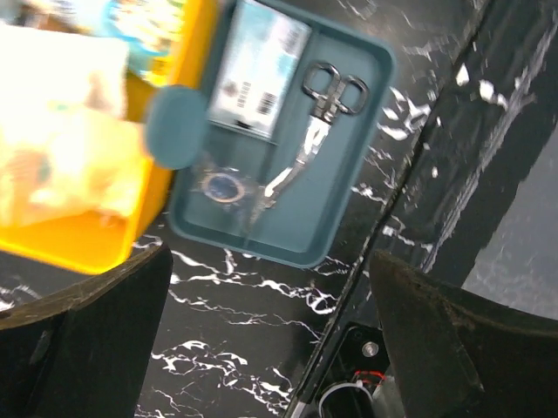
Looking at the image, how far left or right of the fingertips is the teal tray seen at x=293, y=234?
2.2 centimeters to the right
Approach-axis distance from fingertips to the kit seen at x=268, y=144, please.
17.7 centimeters
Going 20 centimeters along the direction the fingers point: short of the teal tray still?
No
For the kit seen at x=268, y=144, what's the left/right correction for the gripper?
0.4 centimeters to the left
